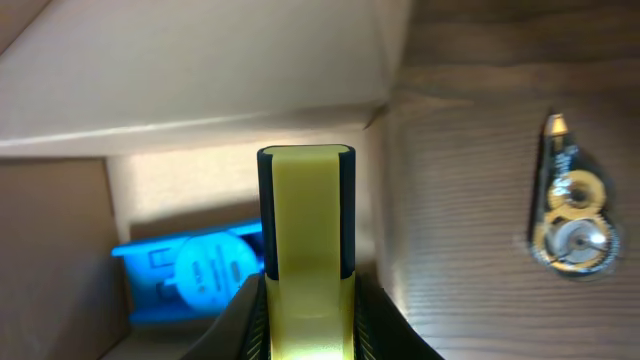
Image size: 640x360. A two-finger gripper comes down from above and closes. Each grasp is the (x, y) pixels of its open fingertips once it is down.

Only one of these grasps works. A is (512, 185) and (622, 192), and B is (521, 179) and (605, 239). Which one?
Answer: A

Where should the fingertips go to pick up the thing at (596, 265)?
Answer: [[514, 203], [617, 195]]

